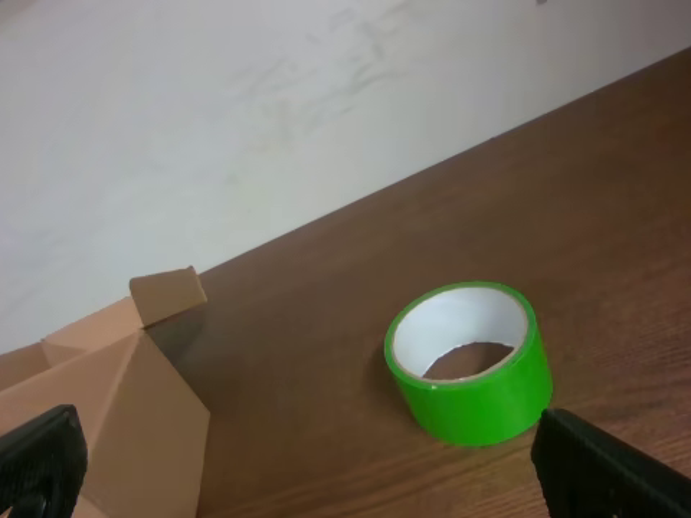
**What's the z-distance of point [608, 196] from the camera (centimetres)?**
41.8

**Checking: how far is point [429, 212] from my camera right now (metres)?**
0.526

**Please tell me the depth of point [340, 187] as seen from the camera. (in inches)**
24.5

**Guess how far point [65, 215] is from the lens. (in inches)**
23.0

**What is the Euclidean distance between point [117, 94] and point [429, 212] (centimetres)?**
38.8

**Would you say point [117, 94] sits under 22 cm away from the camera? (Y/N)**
N

